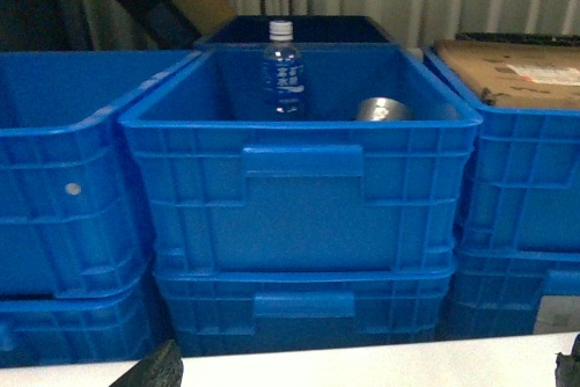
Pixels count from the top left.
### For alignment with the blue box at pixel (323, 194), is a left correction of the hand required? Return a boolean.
true

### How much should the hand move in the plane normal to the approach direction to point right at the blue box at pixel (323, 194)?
left 1.8 cm / down 11.2 cm

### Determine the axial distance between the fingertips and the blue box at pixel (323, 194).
approximately 31.7 cm

